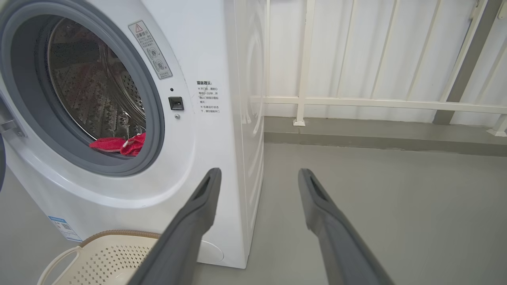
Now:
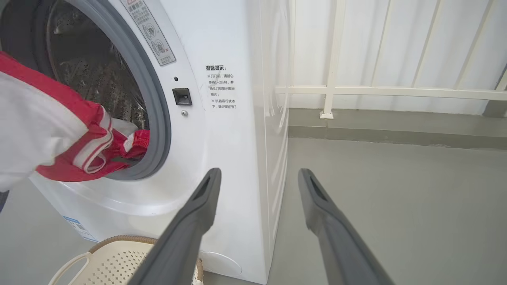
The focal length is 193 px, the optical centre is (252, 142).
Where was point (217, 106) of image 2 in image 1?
[204, 110]
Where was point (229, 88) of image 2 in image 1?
[214, 97]
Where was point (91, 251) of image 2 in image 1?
[81, 245]
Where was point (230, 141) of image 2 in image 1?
[214, 137]
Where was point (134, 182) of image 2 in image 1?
[126, 178]
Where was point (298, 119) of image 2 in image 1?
[273, 126]
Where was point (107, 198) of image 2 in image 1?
[98, 194]
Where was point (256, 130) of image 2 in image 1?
[234, 129]
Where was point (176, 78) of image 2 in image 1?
[171, 89]
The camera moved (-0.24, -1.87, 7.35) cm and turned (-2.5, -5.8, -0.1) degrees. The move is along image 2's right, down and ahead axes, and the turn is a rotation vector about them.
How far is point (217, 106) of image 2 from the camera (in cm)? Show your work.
Match in image 1: (204, 110)
Lens distortion: small
Without the rotation = (204, 110) rotated by (2.5, 5.8, 0.1) degrees = (224, 102)
Shift in x = 224 - 217 = 7 px, too small to triangulate
Estimated depth ≈ 21.4 cm
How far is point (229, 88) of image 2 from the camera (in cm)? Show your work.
Match in image 1: (214, 97)
Lens distortion: small
Without the rotation = (214, 97) rotated by (2.5, 5.8, 0.1) degrees = (234, 89)
Shift in x = 234 - 229 = 5 px, too small to triangulate
Estimated depth ≈ 20.0 cm
